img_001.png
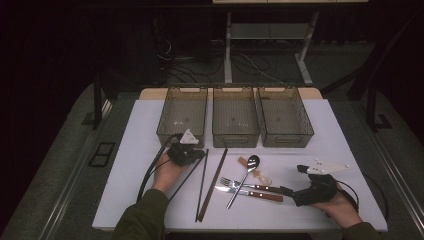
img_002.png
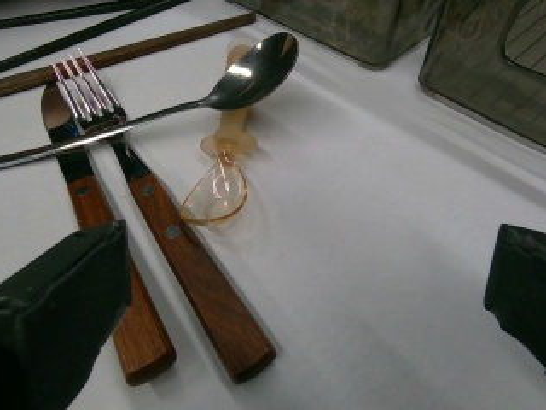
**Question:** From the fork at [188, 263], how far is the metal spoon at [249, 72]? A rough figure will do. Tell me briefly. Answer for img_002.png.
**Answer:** My estimate is 9 cm.

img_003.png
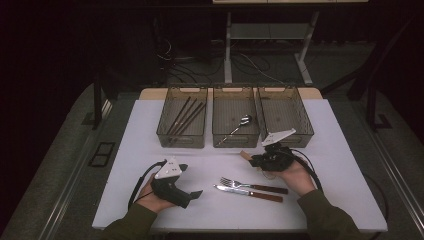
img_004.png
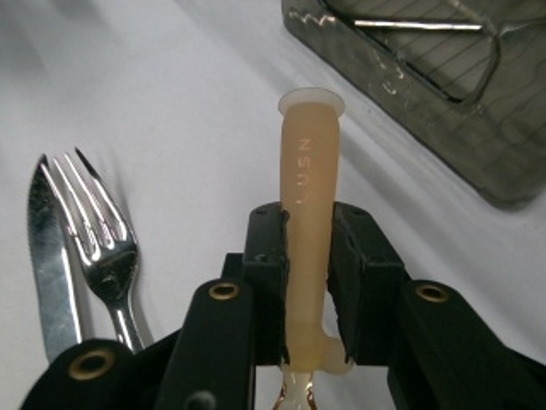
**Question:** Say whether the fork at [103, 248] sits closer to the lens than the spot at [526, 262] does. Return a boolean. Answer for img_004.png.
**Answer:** false

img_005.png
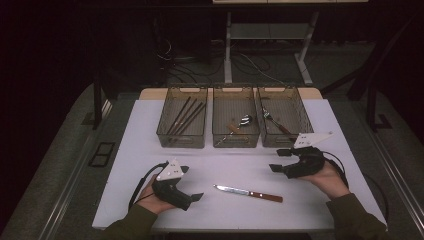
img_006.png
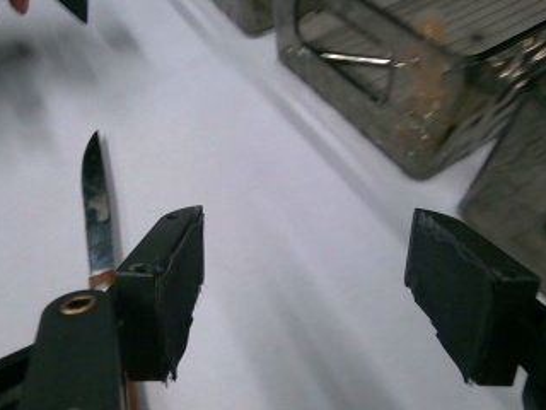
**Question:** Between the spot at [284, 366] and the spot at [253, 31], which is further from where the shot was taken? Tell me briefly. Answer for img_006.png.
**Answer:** The spot at [253, 31] is the more distant one.

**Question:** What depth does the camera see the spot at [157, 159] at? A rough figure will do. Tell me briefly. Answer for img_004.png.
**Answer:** Estimated at 17 cm.

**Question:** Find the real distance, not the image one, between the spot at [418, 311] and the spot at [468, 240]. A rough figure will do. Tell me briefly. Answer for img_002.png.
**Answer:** ~4 cm

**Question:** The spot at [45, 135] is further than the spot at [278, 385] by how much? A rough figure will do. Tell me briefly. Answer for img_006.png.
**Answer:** I'd say 10 cm.

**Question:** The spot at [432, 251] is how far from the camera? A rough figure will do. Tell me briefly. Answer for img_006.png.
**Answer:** The spot at [432, 251] sits about 9 cm away.

